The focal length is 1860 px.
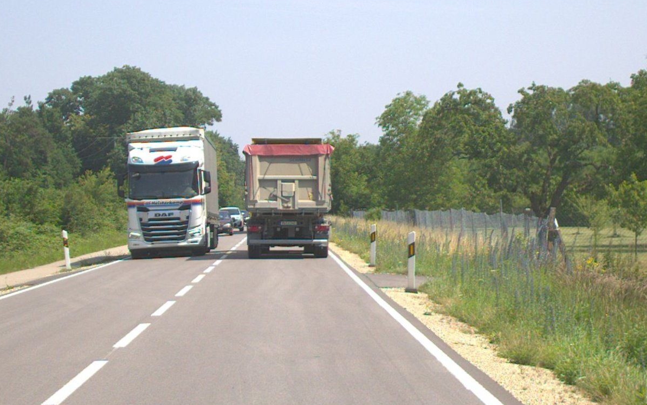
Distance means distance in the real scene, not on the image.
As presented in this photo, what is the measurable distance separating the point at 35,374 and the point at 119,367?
842 millimetres

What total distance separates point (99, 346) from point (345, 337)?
3194 mm

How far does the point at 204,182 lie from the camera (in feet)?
204

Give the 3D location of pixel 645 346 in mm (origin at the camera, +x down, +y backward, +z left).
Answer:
(1470, -19130, -3312)

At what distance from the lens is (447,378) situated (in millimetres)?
16672

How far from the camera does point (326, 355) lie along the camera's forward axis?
19.2 m

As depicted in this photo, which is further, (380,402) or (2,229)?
(2,229)

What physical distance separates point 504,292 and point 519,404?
14527 mm

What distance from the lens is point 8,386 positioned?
628 inches

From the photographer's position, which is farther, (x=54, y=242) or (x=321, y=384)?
(x=54, y=242)

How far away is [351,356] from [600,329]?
419 cm

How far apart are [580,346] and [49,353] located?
556 cm

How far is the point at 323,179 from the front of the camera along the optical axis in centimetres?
5458

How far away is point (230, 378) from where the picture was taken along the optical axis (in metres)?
16.5

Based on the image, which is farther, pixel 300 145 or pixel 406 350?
pixel 300 145

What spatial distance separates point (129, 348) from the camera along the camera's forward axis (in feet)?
65.5

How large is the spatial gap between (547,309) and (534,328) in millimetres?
2306

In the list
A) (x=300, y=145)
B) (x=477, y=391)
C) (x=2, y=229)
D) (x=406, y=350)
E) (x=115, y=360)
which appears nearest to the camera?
(x=477, y=391)

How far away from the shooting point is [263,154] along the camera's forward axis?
178 ft

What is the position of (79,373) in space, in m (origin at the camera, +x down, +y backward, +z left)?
(1.56, -16.97, 2.24)

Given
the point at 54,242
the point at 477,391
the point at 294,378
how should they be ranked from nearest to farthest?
the point at 477,391 < the point at 294,378 < the point at 54,242

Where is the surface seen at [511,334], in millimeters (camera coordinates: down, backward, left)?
(1640, -23226, -2346)

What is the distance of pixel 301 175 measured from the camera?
5444 cm
